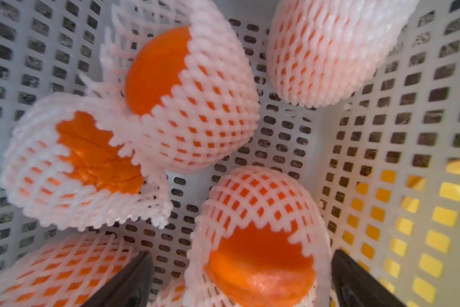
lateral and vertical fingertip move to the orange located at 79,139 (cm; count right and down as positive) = (-7.1, -5.5)
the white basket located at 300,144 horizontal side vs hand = right
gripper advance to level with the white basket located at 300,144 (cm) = 8.7
